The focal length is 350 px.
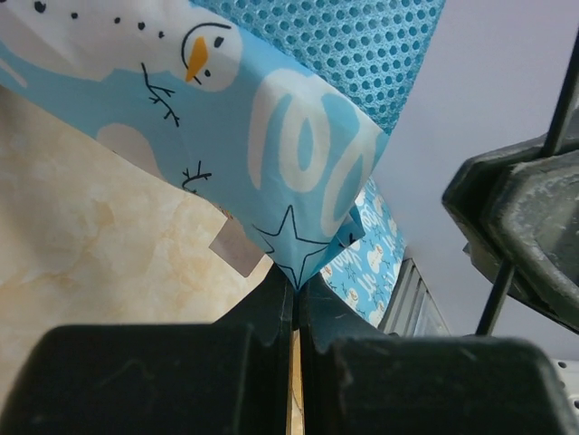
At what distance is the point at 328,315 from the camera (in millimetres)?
84

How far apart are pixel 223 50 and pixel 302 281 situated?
66mm

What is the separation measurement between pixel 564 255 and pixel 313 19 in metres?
0.08

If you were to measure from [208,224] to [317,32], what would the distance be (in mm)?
251

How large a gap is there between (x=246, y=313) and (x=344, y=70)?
0.06 m

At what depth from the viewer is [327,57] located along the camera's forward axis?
0.284ft

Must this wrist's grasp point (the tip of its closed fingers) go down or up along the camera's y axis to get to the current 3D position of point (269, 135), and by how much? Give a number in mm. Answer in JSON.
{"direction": "up", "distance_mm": 39}

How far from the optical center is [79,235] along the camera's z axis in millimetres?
227

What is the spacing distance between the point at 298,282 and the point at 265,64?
60 mm

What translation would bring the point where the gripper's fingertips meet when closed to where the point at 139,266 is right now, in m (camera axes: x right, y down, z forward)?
(-0.111, 0.016, 0.103)

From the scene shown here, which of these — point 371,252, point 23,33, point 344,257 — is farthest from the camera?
point 371,252

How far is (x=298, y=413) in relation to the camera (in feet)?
0.36

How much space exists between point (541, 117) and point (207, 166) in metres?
0.59

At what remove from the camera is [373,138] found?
0.09 meters

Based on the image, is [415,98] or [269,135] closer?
[269,135]

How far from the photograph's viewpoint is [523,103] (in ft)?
1.71

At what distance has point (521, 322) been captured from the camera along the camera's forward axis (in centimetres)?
65.1

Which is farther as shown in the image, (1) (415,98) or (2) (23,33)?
(1) (415,98)

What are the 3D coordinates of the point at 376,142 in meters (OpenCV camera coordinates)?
(0.021, -0.019, 0.091)

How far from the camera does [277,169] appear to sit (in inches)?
3.48

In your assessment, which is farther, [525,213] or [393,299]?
[393,299]

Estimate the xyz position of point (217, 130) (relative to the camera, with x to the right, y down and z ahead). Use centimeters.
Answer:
(-2.0, -2.3, 9.2)

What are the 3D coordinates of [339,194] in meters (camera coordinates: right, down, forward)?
(0.012, -0.006, 0.094)

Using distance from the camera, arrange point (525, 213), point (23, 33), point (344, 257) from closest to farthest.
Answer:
point (525, 213) → point (23, 33) → point (344, 257)

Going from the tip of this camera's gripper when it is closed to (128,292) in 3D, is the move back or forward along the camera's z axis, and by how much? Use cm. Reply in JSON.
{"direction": "forward", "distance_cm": 9.0}

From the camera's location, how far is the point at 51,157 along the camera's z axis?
0.755ft

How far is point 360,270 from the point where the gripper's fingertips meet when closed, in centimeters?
34.5
